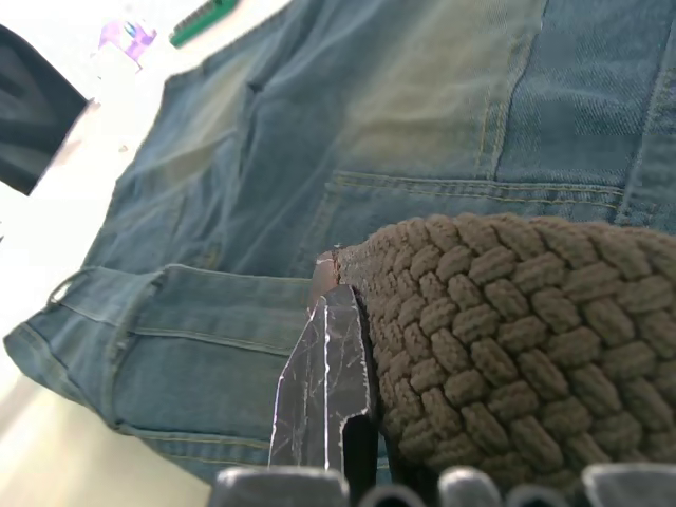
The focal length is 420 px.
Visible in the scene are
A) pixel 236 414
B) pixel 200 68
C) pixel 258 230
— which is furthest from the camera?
pixel 200 68

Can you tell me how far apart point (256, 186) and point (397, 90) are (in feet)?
0.358

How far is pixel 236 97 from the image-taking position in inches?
15.43

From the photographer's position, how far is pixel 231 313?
0.213m

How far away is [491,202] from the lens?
6.96 inches

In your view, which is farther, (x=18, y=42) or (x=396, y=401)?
(x=18, y=42)

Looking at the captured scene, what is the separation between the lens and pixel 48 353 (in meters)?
0.312

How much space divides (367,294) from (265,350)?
0.409 feet

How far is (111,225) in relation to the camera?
426 millimetres

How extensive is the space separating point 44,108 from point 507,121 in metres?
1.162

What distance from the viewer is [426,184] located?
0.202m

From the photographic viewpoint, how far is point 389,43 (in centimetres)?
27.2

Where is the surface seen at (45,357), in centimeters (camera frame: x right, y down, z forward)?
(-22.4, 8.0, 31.0)

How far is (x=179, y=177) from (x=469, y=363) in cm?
37.0

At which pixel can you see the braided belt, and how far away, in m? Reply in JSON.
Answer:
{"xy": [496, 305], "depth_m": 0.060}

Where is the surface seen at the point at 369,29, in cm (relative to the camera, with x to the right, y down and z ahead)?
(2.1, -15.7, 28.9)

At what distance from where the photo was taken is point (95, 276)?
0.362 m

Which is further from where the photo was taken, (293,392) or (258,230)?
(258,230)
